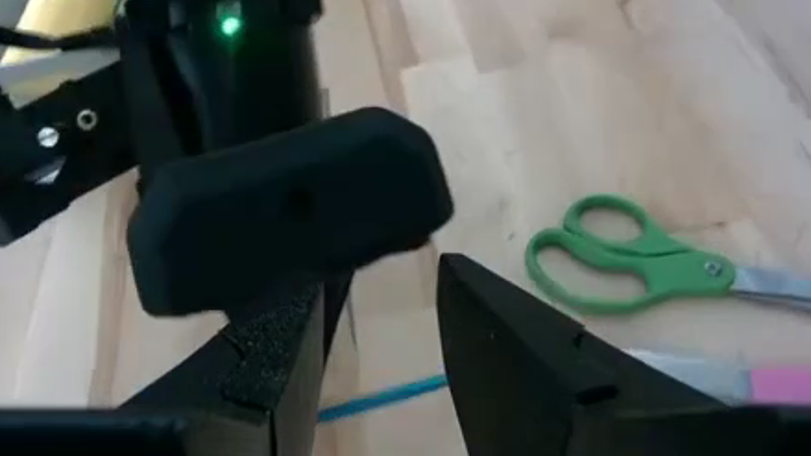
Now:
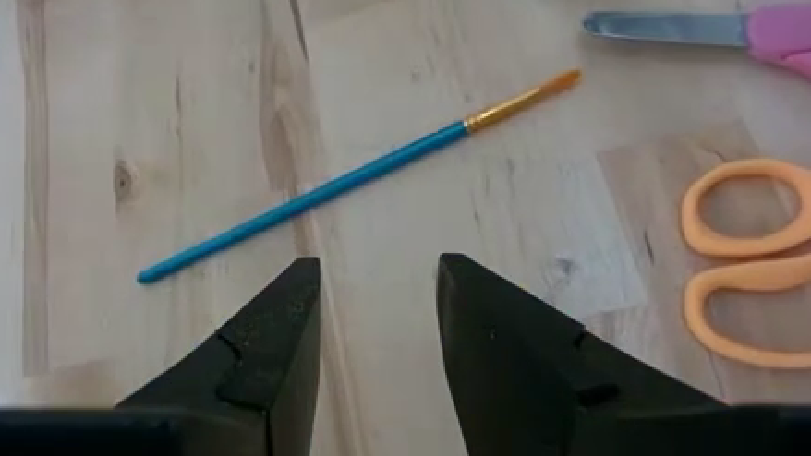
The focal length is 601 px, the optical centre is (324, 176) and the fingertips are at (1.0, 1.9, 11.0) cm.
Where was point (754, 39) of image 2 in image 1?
[758, 395]
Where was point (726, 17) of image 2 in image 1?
[730, 367]
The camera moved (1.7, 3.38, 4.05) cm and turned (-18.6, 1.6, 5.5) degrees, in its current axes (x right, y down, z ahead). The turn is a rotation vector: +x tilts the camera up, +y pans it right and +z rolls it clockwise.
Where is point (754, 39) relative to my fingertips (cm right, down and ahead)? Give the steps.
Same point in image 1: (758, 395)
Lens distortion: small
With the camera's turn undone = (758, 395) rotated by (18.6, -1.6, -5.5) degrees = (721, 151)
Disparity in y = 151 - 39 = 112 px
Pixels from centre = 151 - 176 = -25 px
Depth = (focal length * move down - pixels from centre * move ahead) / disparity = (601 * 3.38 - (-25) * 4.05) / 112 = (2031.38 - (-101.25)) / 112 = 2132.63 / 112 = 19.0 cm
Right of the camera ~ 13.8 cm
Down from the camera ~ -4.4 cm
Offset = (right, down, depth) - fingertips = (13.8, -4.4, 19.0) - (1.0, 1.9, 11.0) = (12.8, -6.3, 8.0) cm
If I closed now, would that point be between the fingertips? no
